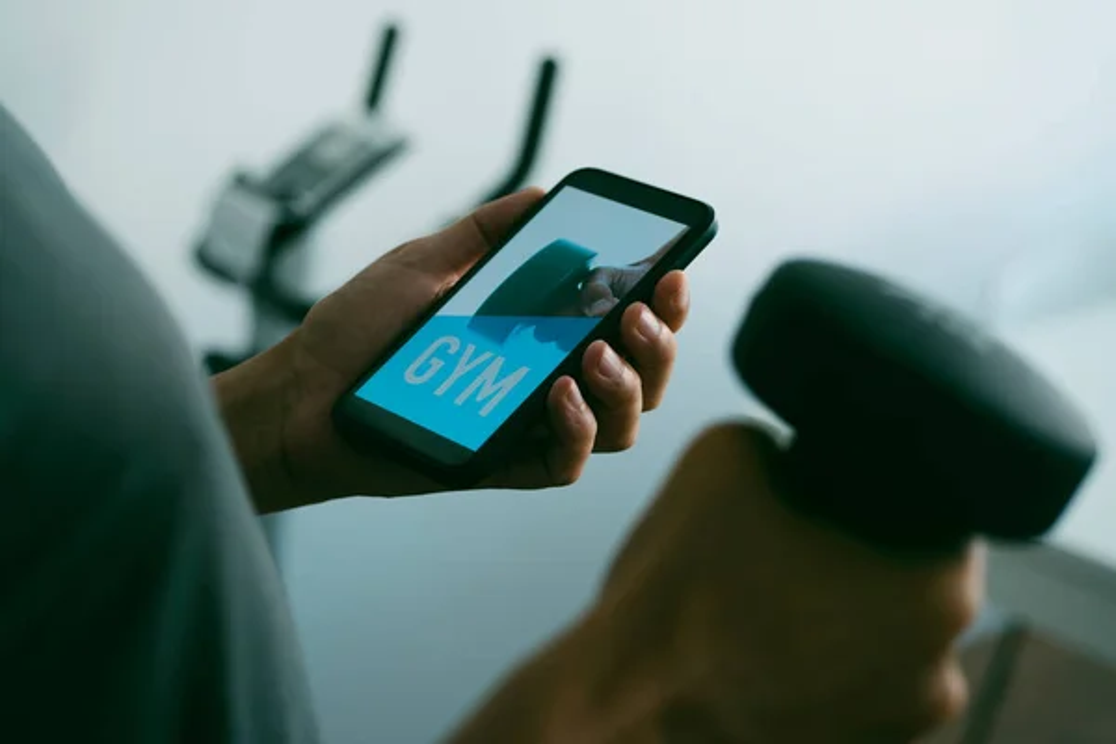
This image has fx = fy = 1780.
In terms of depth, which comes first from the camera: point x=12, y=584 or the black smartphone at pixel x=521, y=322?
point x=12, y=584
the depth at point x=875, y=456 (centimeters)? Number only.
68.5
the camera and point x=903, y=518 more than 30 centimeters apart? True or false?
true
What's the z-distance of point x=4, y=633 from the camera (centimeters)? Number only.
42.2
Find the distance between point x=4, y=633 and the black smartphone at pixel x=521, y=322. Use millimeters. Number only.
232
